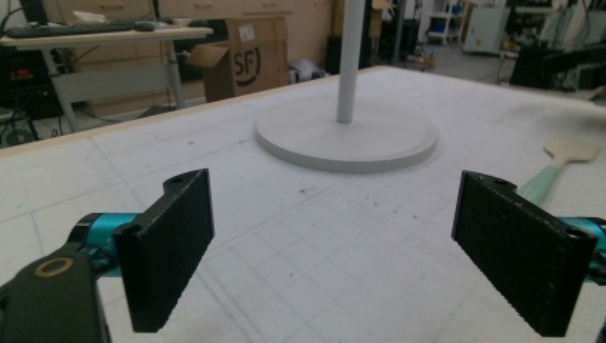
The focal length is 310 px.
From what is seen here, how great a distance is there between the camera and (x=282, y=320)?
15.5 centimetres

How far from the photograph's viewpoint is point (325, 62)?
3.37m

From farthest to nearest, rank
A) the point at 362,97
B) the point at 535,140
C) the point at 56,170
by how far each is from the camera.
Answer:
the point at 362,97
the point at 535,140
the point at 56,170

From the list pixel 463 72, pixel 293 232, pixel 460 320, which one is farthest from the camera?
pixel 463 72

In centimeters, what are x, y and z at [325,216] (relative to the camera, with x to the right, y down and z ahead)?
(1.6, 3.3, 22.9)

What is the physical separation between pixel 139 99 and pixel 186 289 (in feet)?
8.02

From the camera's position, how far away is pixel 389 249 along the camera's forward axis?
0.20 metres

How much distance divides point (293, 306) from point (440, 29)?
464.8 centimetres

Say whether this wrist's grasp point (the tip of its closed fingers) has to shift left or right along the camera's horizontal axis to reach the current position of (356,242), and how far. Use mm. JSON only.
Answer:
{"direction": "right", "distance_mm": 26}

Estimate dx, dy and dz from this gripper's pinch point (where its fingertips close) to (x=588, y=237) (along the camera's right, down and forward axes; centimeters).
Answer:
(4.5, 0.5, -5.5)

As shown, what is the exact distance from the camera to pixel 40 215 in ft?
0.75

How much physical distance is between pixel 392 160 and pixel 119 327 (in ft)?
0.77

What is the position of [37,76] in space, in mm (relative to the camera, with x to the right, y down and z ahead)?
(-1822, -654, 2113)

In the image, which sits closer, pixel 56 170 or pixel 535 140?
pixel 56 170

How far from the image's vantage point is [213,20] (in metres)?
1.72

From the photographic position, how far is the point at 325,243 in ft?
0.67

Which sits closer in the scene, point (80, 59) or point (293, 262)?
point (293, 262)

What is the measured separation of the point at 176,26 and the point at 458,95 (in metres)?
1.51

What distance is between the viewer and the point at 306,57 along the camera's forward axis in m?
3.20

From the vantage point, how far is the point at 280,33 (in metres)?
2.01

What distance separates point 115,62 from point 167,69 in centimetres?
46.6

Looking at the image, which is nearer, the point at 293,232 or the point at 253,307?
the point at 253,307

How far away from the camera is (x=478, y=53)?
12.954 ft

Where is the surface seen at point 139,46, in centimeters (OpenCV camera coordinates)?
(-110.9, -84.8, 208.5)

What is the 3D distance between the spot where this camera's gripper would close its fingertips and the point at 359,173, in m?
0.18

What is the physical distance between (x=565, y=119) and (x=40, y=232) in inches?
22.90

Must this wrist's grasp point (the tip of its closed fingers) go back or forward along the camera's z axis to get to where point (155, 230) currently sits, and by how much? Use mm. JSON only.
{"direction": "back", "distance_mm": 45}
